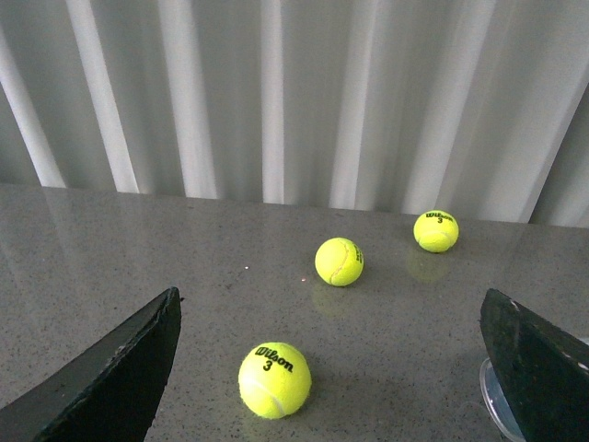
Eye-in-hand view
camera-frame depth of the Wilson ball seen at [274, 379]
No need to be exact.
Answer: Depth: 33 centimeters.
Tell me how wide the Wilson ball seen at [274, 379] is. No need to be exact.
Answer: That'd be about 7 centimeters.
